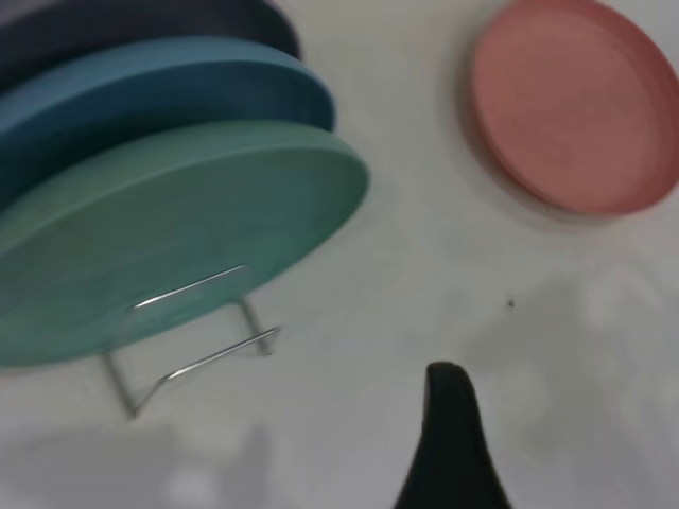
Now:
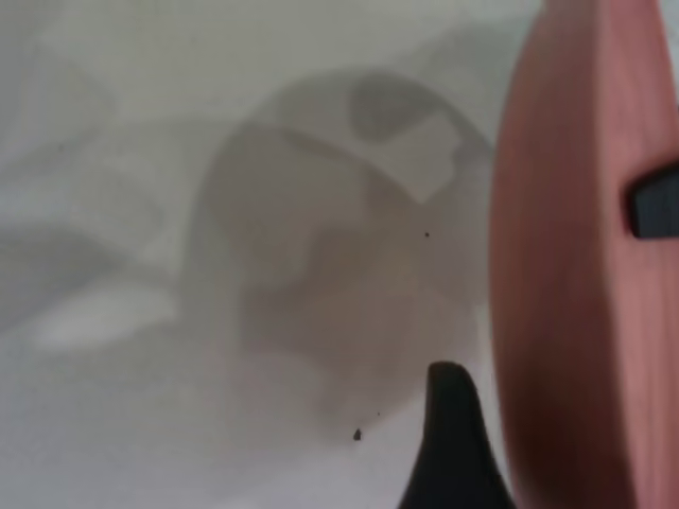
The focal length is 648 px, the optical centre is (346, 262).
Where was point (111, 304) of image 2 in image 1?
[375, 239]
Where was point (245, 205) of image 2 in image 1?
[431, 189]
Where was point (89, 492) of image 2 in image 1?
[377, 324]
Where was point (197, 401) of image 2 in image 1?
[421, 285]
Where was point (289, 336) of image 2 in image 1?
[463, 255]
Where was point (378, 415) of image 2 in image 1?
[521, 299]
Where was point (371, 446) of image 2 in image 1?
[520, 316]
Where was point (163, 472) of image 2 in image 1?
[409, 318]
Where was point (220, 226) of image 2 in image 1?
[420, 200]
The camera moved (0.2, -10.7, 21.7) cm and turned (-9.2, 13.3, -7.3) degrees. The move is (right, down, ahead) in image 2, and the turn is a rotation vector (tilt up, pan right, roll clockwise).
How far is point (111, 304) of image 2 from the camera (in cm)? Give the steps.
Same point in image 1: (375, 239)
Lens distortion: small
With the camera's turn undone = (375, 239) rotated by (9.2, -13.3, 7.3) degrees = (232, 126)
Parallax in y = 126 - 304 = -178 px
Pixels from centre = 126 - 262 = -136 px
Depth = (focal length * move down - pixels from centre * move ahead) / parallax = (648 * (-10.7) - (-136) * 21.7) / (-178) = (-6933.6 - (-2951.2)) / (-178) = -3982.4 / (-178) = 22.4 cm
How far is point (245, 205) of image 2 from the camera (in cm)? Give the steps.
Same point in image 1: (431, 189)
Lens distortion: small
With the camera's turn undone = (431, 189) rotated by (9.2, -13.3, 7.3) degrees = (296, 83)
Parallax in y = 83 - 205 = -122 px
Pixels from centre = 83 - 262 = -179 px
Depth = (focal length * move down - pixels from centre * move ahead) / parallax = (648 * (-10.7) - (-179) * 21.7) / (-122) = (-6933.6 - (-3884.3)) / (-122) = -3049.3 / (-122) = 25.0 cm
